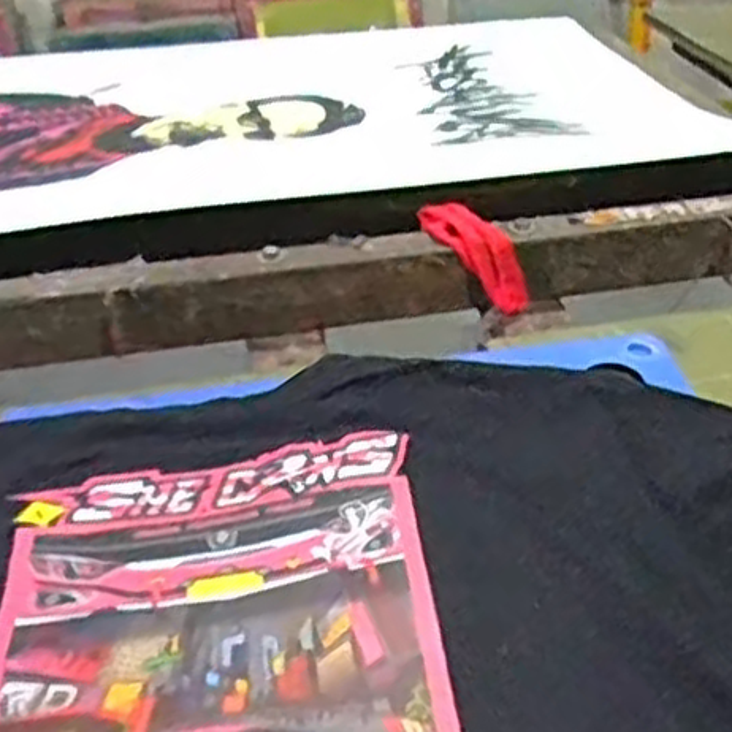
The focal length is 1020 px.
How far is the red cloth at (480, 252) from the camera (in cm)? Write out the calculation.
Edges: (428, 204), (527, 310)
True span ≈ 11.5 cm
Span in the image = √((527 - 428)² + (310 - 204)²) = 145 px
Depth = focal length × true span / span in the image = 1020 × 11.5 / 145 = 80.9 cm
